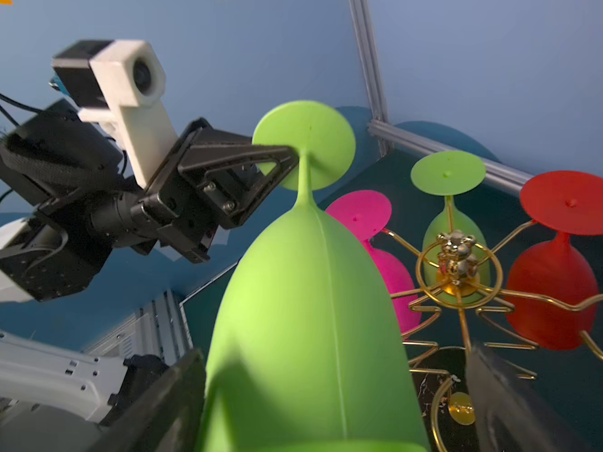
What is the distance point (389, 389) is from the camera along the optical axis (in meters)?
0.092

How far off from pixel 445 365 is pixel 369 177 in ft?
1.672

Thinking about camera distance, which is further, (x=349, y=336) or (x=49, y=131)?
(x=49, y=131)

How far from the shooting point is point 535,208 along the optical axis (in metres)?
0.248

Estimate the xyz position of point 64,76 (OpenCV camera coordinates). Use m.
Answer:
(-0.137, -0.083, 0.184)

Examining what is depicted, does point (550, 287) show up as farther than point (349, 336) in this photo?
Yes

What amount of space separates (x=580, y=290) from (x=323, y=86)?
67.1cm

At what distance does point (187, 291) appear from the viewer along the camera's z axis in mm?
870

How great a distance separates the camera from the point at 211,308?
2.432 feet

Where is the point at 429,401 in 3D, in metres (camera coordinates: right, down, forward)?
(0.181, 0.226, 0.443)

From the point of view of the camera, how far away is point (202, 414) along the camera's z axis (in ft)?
0.333

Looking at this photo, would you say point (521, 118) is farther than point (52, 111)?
Yes

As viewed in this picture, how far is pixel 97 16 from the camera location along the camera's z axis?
53.0 cm

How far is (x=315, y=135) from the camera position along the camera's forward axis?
0.203 metres

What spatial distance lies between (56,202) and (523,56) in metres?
0.655

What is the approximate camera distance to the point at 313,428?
8.2cm

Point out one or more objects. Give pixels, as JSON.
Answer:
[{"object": "red glass", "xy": [552, 285]}, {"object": "green wine glass", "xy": [305, 315]}]

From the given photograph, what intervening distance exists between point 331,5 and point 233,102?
324 millimetres
